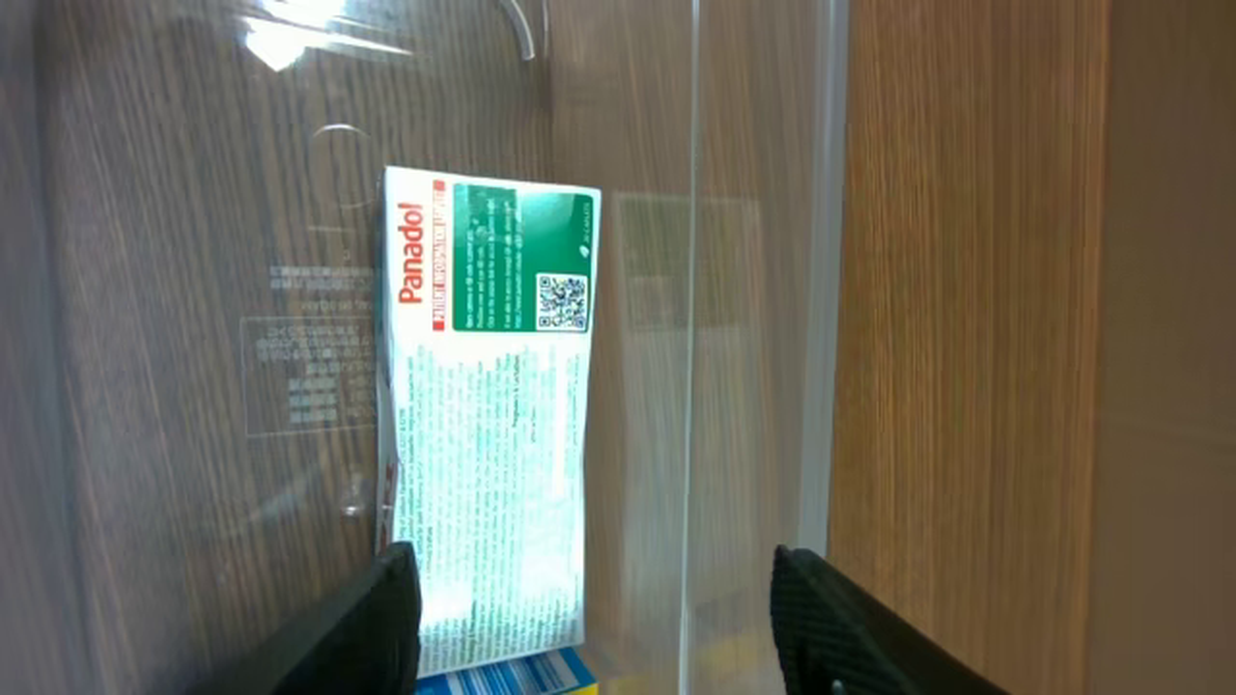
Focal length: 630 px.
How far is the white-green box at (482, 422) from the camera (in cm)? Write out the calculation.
Actual span ≈ 4.8 cm
Opposite edges: (381, 420), (584, 425)
Apparent span = √((584 − 381)² + (425 − 420)²) = 203 px
Depth = focal length × actual span / apparent span = 630 × 4.8 / 203 = 14.9 cm
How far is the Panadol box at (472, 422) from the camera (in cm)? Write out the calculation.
Actual span ≈ 4.9 cm
Opposite edges: (378, 419), (585, 426)
Apparent span = √((585 − 378)² + (426 − 419)²) = 207 px
Depth = focal length × actual span / apparent span = 630 × 4.9 / 207 = 14.9 cm
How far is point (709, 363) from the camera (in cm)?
21.8
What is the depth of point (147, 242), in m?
0.138
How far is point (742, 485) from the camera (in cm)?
23.1
